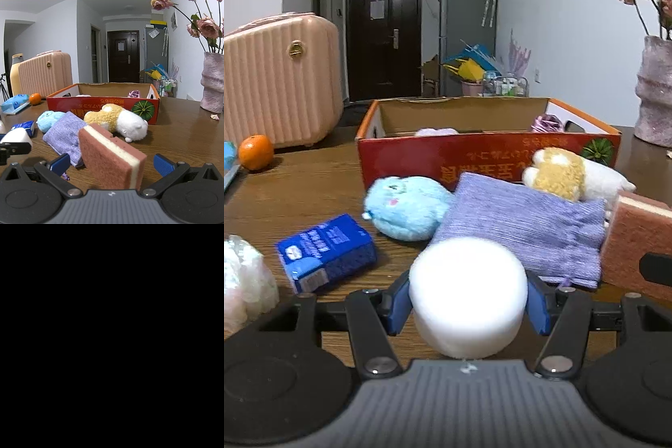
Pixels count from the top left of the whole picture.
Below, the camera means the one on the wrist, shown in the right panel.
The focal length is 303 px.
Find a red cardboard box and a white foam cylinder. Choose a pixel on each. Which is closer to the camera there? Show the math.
Red cardboard box: at (488, 160), depth ≈ 34.0 cm
White foam cylinder: at (468, 293), depth ≈ 12.1 cm
Compare the depths: 12.1 < 34.0
Closer to the camera: white foam cylinder
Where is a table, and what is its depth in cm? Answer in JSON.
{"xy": [311, 192], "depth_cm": 34.9}
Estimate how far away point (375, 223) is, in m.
0.260
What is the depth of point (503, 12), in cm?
239.6
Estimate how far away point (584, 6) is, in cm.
114.5
